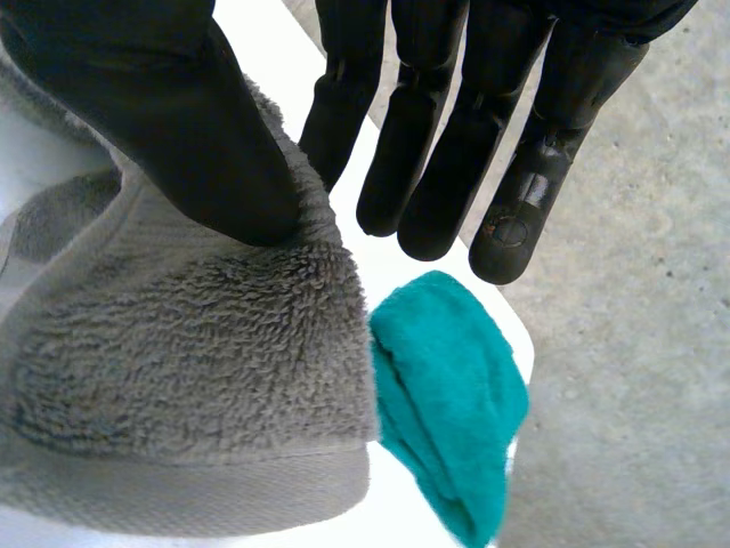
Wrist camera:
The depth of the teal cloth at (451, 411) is 13 inches.
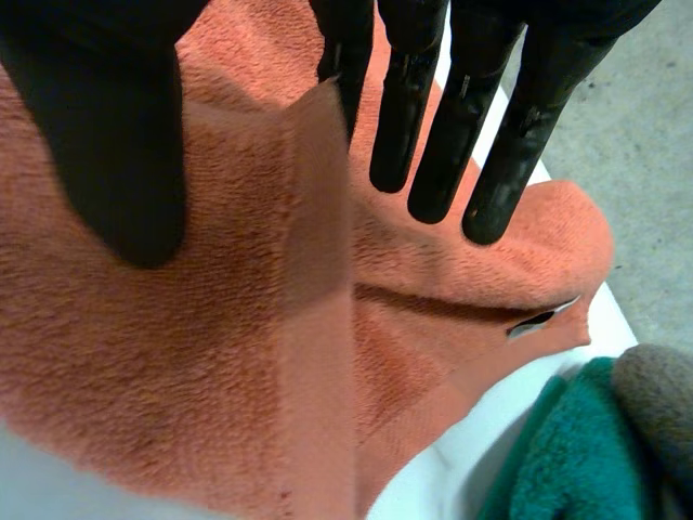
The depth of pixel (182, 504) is 4 inches.
